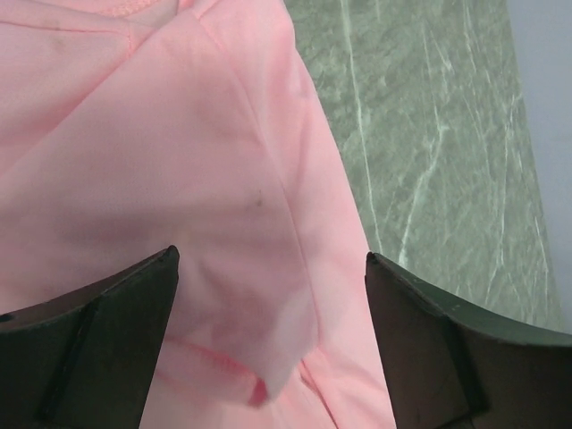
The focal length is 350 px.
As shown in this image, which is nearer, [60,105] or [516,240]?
[60,105]

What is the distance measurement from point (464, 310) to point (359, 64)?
0.720 ft

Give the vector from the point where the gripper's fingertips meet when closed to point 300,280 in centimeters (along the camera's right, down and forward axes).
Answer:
(1.5, 1.8, 4.6)

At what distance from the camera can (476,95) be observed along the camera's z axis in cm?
38.7

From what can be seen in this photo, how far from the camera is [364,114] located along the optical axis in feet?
0.851

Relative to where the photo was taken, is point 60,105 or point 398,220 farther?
point 398,220

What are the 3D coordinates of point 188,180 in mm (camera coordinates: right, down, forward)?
(-45, -17, 161)

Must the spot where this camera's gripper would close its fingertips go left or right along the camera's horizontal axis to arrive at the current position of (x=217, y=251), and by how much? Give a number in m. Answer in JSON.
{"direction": "left", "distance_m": 0.027}

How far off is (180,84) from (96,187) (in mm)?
62

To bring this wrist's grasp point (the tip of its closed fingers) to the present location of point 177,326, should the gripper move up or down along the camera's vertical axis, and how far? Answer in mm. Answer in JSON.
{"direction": "down", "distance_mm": 32}

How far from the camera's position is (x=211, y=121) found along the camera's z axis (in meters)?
0.172

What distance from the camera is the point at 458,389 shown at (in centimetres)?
7.0

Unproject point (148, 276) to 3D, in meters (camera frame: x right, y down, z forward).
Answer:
(-0.046, 0.020, 0.118)

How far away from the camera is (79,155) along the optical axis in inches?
5.36

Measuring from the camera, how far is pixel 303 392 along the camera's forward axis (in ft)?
0.692

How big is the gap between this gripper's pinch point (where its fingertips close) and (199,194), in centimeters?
4.6

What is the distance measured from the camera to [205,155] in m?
0.168

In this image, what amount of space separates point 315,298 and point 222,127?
0.360ft

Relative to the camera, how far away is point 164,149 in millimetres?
157

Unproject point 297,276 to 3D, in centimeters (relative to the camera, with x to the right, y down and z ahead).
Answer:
(0.7, 3.3, 19.4)

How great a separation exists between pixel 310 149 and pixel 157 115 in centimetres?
8.9

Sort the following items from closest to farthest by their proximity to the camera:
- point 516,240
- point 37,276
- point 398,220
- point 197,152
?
point 37,276, point 197,152, point 398,220, point 516,240

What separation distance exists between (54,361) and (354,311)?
18.4cm

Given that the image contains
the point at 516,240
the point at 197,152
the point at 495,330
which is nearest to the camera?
the point at 495,330

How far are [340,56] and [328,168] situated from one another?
8.7 centimetres

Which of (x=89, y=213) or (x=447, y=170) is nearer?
(x=89, y=213)

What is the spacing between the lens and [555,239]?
55.5 centimetres
